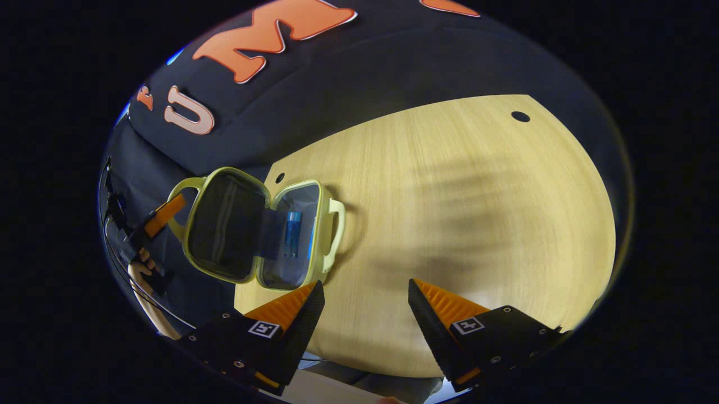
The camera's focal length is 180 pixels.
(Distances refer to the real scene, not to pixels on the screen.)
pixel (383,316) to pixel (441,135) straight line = 46.7 cm.
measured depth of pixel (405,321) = 25.0 cm.
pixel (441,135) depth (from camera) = 38.1 cm.
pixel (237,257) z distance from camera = 35.9 cm.
